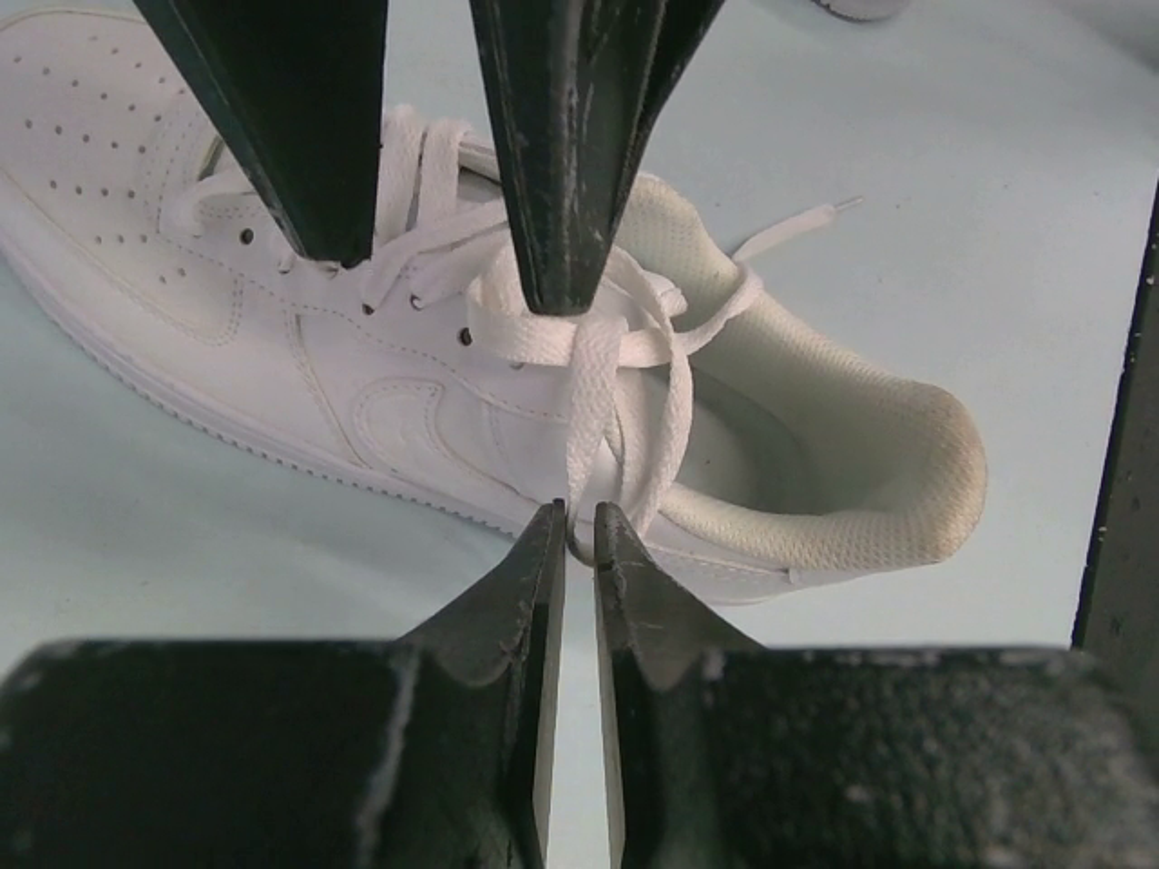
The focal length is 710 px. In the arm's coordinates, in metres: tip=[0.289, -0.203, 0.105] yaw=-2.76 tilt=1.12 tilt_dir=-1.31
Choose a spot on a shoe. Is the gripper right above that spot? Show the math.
Shoe: at (404, 375)
Where the gripper would land: (512, 554)
Gap right in the image ≈ -0.037 m
Gap up in the image ≈ 0.034 m
Image right, in the arm's axes = (cos(yaw), sin(yaw)) = (cos(-2.76), sin(-2.76)) = (-0.928, -0.372)
Image up, in the arm's axes = (-sin(yaw), cos(yaw)) = (0.372, -0.928)
Move = gap right · image right + gap up · image up = -0.037 · (-0.928, -0.372) + 0.034 · (0.372, -0.928) = (0.047, -0.018) m
New position = tip + move = (0.289, -0.203) + (0.047, -0.018) = (0.336, -0.221) m
Length of the move = √(0.047² + (-0.018)²) = 0.050 m
Lined up (within 0.02 m)? 0.050 ≥ 0.02, so no
